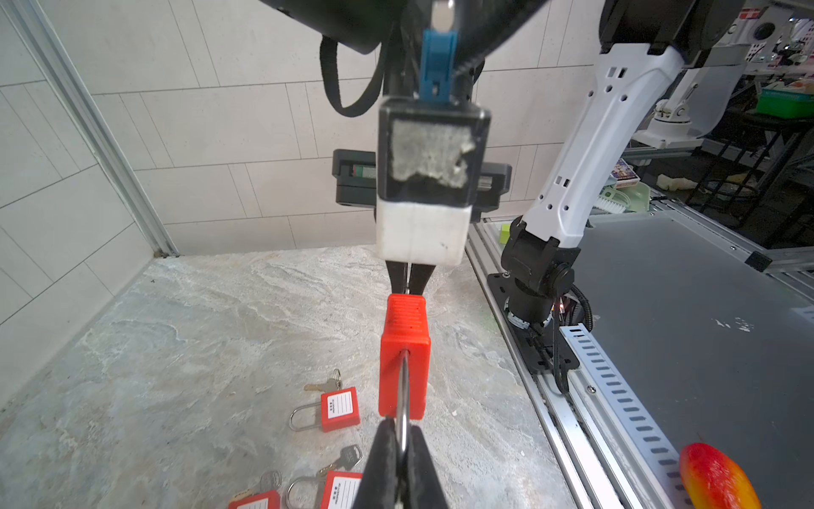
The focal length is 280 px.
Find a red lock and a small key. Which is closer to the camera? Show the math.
Red lock: at (405, 334), depth: about 11.6 cm
Small key: at (352, 453), depth: about 33.3 cm
Depths: 11.6 < 33.3
Closer: red lock
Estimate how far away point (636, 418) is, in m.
0.345
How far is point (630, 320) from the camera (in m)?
0.459
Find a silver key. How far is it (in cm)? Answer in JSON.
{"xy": [332, 386], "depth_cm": 39.8}
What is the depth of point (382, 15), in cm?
13.8
